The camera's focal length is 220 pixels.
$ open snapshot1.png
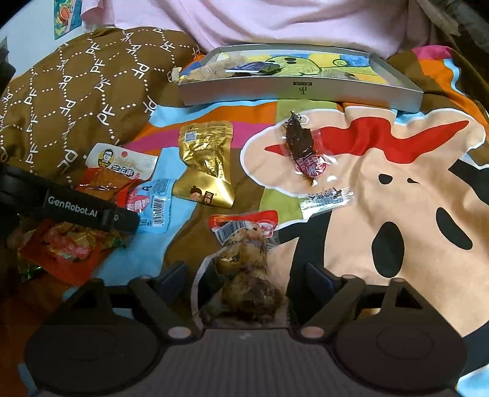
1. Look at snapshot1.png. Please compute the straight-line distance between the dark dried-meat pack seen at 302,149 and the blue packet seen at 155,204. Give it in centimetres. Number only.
15.6
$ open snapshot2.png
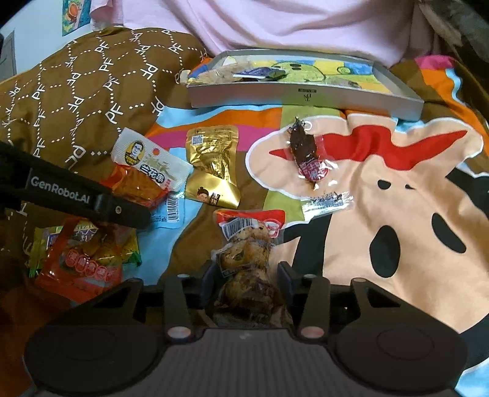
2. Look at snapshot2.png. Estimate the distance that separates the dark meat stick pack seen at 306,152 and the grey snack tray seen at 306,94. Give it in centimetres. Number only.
9.7
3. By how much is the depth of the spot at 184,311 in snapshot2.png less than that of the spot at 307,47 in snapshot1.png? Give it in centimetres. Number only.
32.5
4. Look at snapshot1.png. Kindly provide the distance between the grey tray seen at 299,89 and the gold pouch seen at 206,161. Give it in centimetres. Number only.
15.5
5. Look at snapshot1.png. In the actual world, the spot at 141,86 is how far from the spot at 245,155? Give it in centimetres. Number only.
22.2
